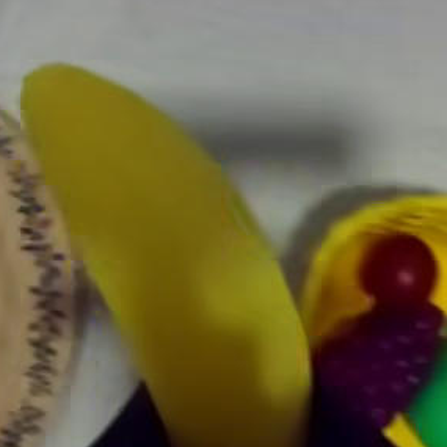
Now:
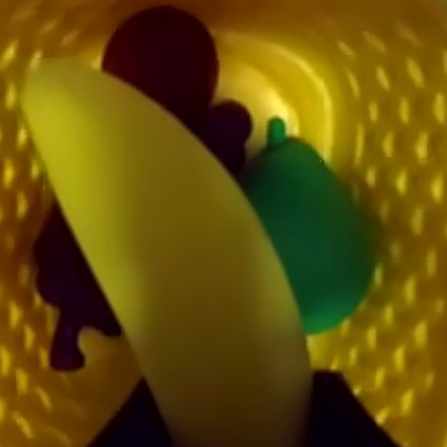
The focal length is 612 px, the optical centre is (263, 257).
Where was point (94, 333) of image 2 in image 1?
hidden
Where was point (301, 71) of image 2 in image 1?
out of view
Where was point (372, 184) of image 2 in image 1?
out of view
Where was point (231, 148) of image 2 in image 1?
[432, 335]
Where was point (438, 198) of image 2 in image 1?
out of view
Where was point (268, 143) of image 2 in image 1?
out of view
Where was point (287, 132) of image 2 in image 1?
out of view
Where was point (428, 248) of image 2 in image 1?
out of view
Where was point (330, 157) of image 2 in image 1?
out of view
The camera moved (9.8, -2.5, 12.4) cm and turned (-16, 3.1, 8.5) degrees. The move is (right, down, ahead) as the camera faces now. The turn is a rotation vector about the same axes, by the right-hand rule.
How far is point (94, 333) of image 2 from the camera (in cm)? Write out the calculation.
Match in image 1: hidden, so can't triangulate
Estimated depth ≈ 24.3 cm
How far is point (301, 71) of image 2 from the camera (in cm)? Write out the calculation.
Match in image 1: out of view, so can't triangulate
Estimated depth ≈ 26.7 cm
